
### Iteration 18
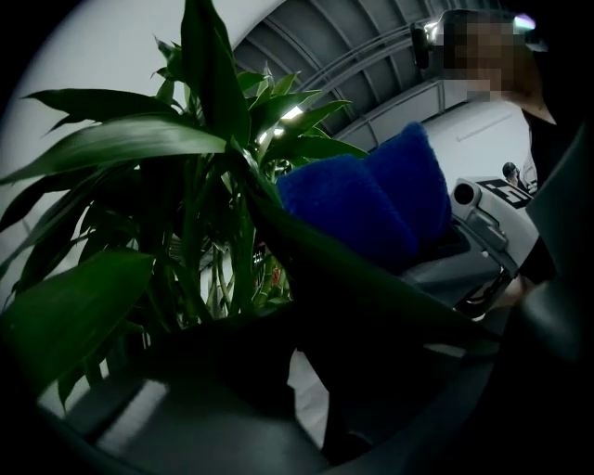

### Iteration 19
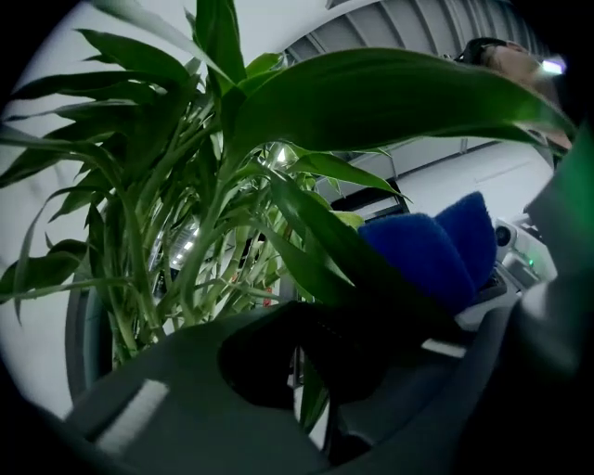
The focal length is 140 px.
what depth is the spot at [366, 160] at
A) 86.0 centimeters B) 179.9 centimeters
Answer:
B) 179.9 centimeters
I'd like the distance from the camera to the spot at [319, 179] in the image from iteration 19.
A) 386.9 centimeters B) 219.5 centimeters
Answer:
B) 219.5 centimeters
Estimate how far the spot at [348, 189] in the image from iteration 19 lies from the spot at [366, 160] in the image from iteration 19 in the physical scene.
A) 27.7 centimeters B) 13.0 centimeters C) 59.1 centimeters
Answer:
C) 59.1 centimeters
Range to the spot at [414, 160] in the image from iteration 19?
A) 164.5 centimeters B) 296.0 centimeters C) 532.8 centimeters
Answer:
A) 164.5 centimeters
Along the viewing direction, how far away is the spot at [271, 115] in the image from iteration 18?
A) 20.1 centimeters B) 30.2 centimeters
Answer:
A) 20.1 centimeters
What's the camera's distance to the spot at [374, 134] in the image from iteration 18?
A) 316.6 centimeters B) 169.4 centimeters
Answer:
B) 169.4 centimeters
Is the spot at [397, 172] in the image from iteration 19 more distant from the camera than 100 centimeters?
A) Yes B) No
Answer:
A) Yes
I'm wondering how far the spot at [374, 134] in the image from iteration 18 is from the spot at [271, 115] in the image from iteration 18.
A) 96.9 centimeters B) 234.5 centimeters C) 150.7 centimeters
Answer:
B) 234.5 centimeters
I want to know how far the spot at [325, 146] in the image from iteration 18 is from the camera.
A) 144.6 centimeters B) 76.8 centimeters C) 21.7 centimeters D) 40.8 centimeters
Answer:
C) 21.7 centimeters
